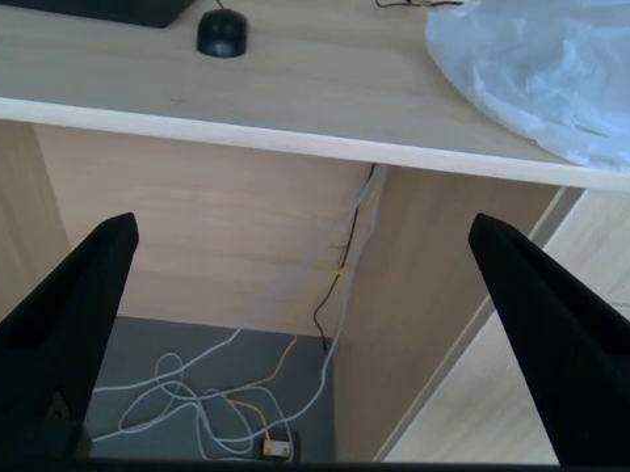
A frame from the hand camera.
Camera-to-point at (387, 317) range? In centimeters, please. It's 88.1 cm away.
At what distance from the camera does the point at (492, 328) appear? In centimeters, please. 54.6 cm from the camera.
Can you tell how far the point at (269, 30) is from the camera? In centimeters, please. It's about 47.7 cm away.
Tell me whether the point at (584, 255) is closer to the camera than the point at (428, 188). yep
Estimate the distance that separates the point at (387, 317) and the point at (303, 329). In centimeters, please. I'd say 53.9 cm.
The point at (88, 175) — depth? In centimeters, please. Estimated at 96.7 cm.
